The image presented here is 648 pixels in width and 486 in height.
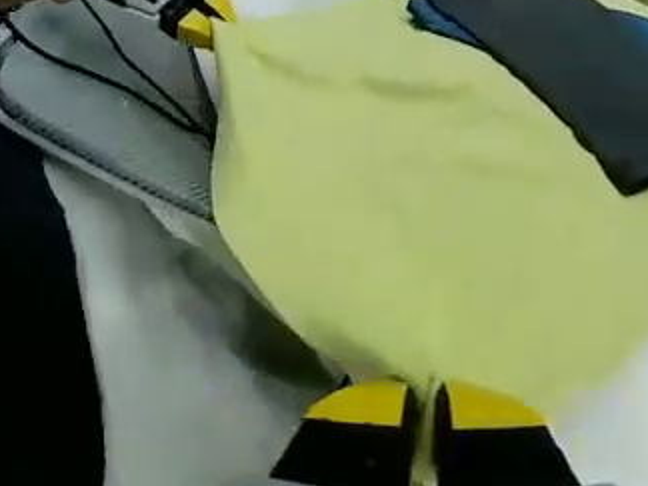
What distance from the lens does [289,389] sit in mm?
193

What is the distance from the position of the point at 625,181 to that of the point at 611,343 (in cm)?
8.3

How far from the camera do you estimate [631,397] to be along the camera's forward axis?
126 millimetres

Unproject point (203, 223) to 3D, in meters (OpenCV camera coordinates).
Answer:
(-0.064, -0.009, 0.216)

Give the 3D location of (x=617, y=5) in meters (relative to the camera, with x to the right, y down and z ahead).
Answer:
(0.231, -0.191, 0.241)

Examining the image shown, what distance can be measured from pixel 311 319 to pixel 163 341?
0.419 ft

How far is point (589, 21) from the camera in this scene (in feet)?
0.783

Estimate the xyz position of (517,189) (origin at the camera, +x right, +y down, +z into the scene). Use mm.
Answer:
(83, -22, 167)

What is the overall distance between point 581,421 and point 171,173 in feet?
0.776

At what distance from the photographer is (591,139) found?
175mm

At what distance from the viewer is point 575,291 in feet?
0.446

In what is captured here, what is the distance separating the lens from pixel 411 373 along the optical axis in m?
0.121

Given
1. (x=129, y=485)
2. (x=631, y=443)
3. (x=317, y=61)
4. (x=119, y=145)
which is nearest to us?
(x=631, y=443)

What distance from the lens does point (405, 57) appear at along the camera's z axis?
0.803 ft

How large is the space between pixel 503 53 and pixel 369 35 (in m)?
0.102

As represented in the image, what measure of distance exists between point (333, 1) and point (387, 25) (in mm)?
125

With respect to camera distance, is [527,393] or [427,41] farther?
[427,41]

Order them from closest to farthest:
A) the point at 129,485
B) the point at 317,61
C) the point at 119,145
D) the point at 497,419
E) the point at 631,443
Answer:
the point at 497,419 < the point at 631,443 < the point at 129,485 < the point at 119,145 < the point at 317,61

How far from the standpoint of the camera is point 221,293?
23.4 centimetres

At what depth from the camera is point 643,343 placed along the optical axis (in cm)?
12.5

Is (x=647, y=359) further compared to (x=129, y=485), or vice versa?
(x=129, y=485)

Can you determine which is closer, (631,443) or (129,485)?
(631,443)

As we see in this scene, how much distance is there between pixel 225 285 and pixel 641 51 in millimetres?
313
